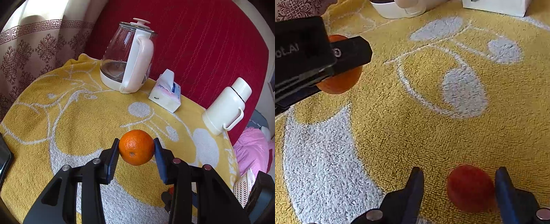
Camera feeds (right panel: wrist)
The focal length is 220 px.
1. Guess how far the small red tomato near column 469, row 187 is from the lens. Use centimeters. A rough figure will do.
~11 centimetres
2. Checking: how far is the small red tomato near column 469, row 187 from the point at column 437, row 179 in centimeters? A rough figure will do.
~3 centimetres
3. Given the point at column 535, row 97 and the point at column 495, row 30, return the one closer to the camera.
the point at column 535, row 97
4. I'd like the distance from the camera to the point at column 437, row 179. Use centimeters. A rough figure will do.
~14 centimetres
